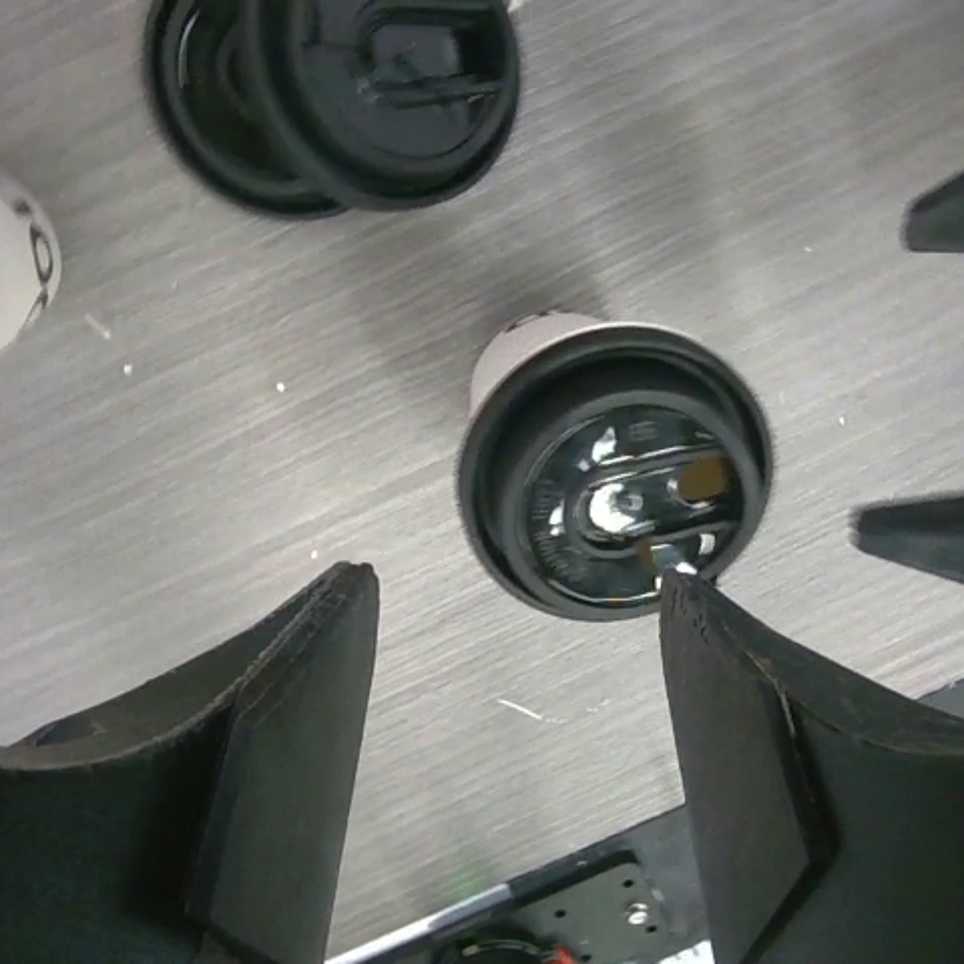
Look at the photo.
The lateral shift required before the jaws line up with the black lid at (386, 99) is 1.6 inches left.
